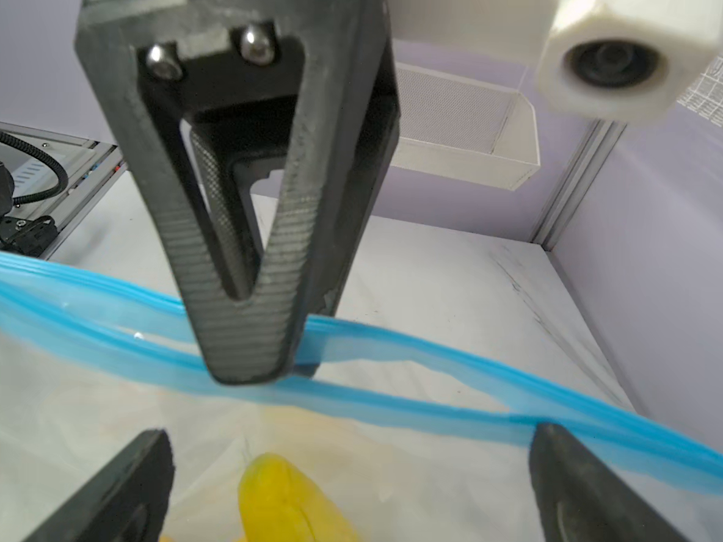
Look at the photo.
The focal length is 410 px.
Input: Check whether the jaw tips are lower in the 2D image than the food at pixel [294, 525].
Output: No.
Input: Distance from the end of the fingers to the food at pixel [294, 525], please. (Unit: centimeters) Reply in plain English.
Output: Distance from the claw tips to the food at pixel [294, 525] is estimated at 20.0 cm.
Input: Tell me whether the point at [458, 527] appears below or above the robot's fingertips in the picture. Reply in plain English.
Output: In the picture, the point at [458, 527] is below the robot's fingertips.
